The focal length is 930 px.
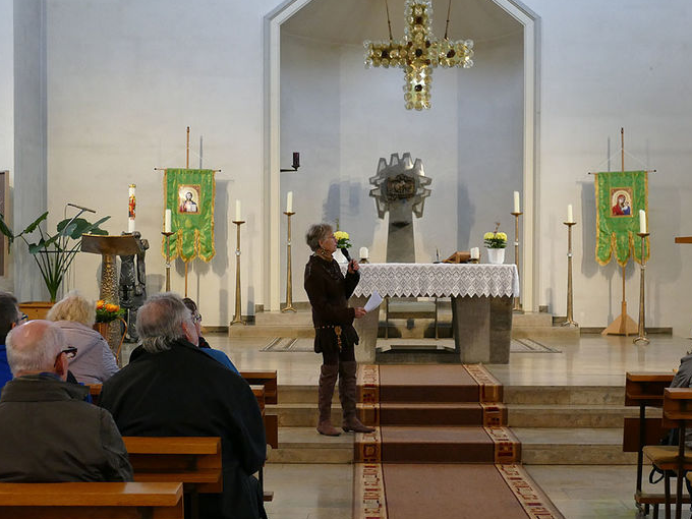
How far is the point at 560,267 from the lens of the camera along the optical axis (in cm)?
1218

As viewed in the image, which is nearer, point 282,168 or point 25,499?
point 25,499

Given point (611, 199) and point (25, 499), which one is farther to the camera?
point (611, 199)

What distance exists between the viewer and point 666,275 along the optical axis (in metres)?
12.2

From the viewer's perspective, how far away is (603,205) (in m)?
11.9

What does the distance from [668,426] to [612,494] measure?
123 cm

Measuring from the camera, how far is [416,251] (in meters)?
13.0

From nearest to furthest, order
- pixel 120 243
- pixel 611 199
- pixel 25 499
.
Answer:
pixel 25 499
pixel 120 243
pixel 611 199

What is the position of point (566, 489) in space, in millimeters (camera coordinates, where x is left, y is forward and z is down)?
(-1300, 5423, 1360)

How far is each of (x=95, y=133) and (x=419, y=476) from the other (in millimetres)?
8195

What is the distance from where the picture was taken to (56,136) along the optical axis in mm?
12300

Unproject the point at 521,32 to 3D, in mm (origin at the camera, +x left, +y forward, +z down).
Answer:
(-2446, 12970, -3167)

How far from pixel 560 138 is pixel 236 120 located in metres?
4.29

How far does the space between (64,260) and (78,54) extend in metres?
2.75

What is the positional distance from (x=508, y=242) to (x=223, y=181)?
13.2 ft

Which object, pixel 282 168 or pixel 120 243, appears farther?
pixel 282 168

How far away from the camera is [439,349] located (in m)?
9.00

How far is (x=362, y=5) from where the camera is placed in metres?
13.2

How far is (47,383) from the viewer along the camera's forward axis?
272cm

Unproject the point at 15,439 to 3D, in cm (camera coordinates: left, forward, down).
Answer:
(95, 265, 52)

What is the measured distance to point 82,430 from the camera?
2.68 meters

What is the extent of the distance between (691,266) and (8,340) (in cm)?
1092

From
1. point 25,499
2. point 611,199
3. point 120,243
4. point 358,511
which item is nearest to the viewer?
point 25,499
